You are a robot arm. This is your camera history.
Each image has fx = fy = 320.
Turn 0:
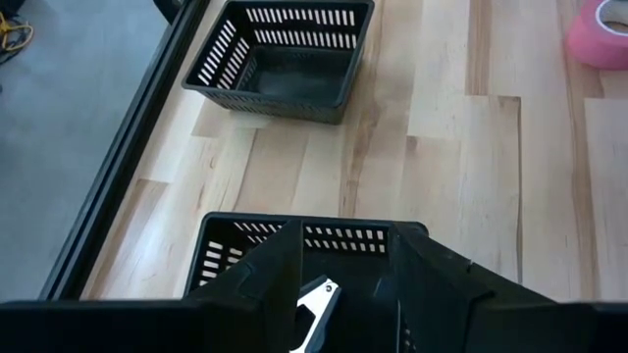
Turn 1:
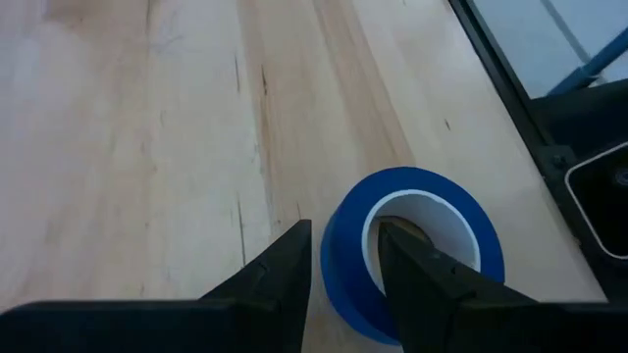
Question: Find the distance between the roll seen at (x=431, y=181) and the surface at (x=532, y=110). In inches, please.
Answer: 3.9 inches.

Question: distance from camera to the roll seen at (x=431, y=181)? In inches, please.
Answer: 4.7 inches.

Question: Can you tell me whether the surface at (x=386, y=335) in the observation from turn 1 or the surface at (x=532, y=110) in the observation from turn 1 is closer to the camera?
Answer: The surface at (x=386, y=335) in the observation from turn 1.

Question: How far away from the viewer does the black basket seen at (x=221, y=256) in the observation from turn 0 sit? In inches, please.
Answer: 9.4 inches.

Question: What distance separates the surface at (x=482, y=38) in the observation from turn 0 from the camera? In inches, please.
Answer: 11.5 inches.

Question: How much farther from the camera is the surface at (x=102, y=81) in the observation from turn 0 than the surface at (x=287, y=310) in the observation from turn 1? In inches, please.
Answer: 70.6 inches.

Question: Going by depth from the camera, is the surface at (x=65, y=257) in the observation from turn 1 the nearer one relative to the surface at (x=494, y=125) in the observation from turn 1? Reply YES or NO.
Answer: YES.

